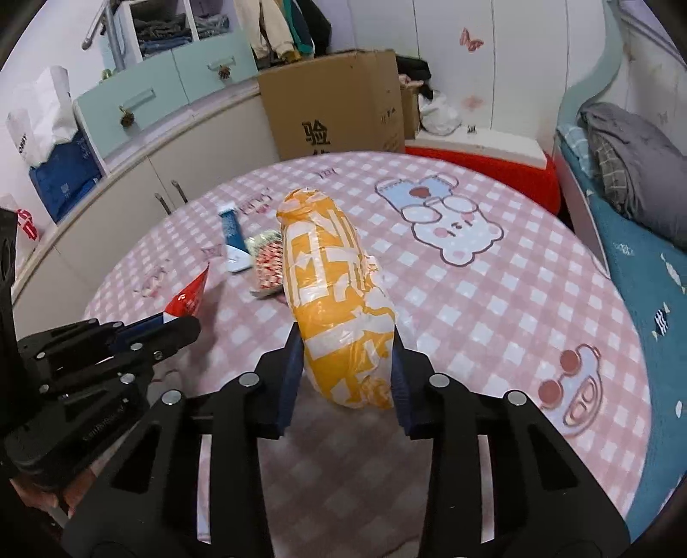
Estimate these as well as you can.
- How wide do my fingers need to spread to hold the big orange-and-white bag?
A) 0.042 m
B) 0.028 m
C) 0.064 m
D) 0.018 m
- A) 0.042 m
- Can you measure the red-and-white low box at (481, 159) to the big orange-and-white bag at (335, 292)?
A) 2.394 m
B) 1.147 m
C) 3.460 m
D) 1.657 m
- B) 1.147 m
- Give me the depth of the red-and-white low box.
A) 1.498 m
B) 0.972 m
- B) 0.972 m
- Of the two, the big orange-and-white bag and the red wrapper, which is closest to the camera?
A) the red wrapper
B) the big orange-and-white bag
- B) the big orange-and-white bag
